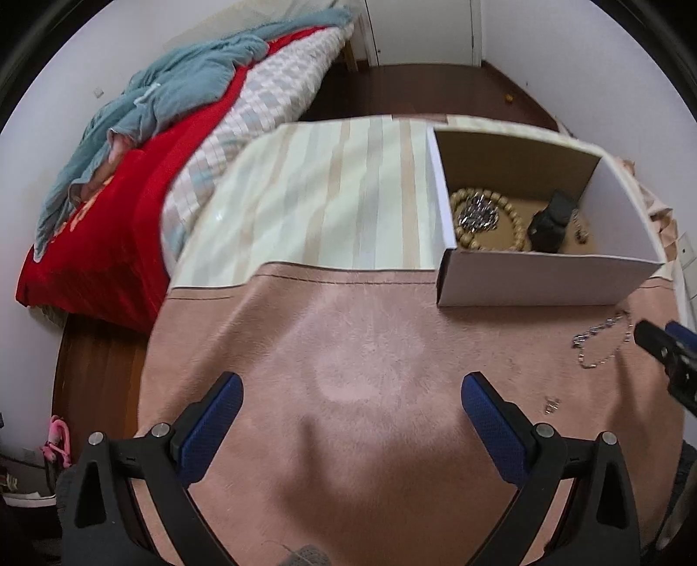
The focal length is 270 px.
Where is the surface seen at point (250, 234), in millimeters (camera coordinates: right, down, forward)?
(-97, -59, 241)

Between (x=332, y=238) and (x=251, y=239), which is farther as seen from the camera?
(x=251, y=239)

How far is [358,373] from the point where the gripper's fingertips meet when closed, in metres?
0.046

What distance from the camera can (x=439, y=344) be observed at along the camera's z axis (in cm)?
17.1

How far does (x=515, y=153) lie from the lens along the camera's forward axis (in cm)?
17.0

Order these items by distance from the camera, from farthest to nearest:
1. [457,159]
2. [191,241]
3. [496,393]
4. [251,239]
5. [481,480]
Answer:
[191,241]
[251,239]
[457,159]
[481,480]
[496,393]

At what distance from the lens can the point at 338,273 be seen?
0.207 meters

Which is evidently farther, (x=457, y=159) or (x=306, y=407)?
(x=457, y=159)

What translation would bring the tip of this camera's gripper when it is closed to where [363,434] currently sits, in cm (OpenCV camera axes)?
(0.8, 5.4, 2.4)

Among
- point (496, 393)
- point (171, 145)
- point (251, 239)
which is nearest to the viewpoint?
point (496, 393)

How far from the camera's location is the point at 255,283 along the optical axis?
0.644 ft

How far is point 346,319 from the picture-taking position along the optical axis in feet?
0.626

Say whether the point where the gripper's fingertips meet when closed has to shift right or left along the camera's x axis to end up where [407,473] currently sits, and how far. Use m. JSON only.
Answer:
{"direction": "right", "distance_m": 0.036}

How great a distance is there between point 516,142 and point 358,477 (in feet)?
0.900

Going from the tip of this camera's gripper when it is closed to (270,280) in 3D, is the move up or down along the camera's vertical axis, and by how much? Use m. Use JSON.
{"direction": "up", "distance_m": 0.046}

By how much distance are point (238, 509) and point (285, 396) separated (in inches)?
4.06

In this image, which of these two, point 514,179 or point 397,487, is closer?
point 397,487

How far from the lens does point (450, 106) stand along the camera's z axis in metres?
1.086

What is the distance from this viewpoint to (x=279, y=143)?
31.3 centimetres

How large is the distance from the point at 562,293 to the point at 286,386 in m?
0.206

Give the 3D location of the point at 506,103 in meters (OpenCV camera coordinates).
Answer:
(0.912, -1.120, 1.058)

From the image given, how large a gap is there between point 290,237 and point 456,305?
0.480 ft

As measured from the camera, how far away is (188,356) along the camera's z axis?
197 mm

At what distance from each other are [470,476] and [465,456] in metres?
0.015

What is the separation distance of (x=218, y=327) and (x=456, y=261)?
170 mm

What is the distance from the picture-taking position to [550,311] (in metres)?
0.162

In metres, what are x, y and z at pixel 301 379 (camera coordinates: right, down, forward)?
(-0.034, 0.058, 0.177)
